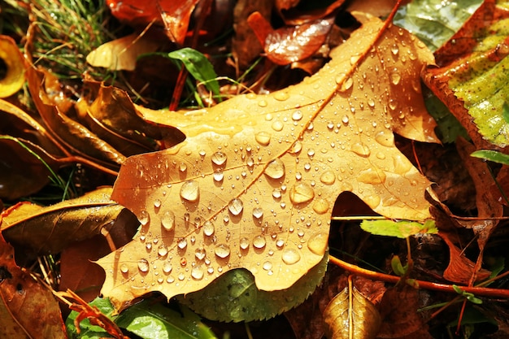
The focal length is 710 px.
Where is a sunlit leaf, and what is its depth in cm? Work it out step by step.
Position in the image: (276, 171)
Opposite edges: (102, 289), (432, 59)
Size in pixels = sqrt((432 - 102)^2 + (289 - 59)^2) = 402 px
True size ≈ 13.7 cm
Depth = focal length * true size / size in pixels = 710 * 13.7 / 402 = 24.2 cm
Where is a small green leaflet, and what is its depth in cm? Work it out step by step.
Position in the image: (248, 297)
Opposite edges: (181, 302), (319, 282)
Size in pixels = sqrt((319 - 181)^2 + (302 - 282)^2) = 139 px
True size ≈ 4.8 cm
Depth = focal length * true size / size in pixels = 710 * 4.8 / 139 = 24.5 cm
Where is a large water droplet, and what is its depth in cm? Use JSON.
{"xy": [371, 176], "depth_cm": 24.6}
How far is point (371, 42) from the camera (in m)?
0.27
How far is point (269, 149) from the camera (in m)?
0.24
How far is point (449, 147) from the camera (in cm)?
27.4
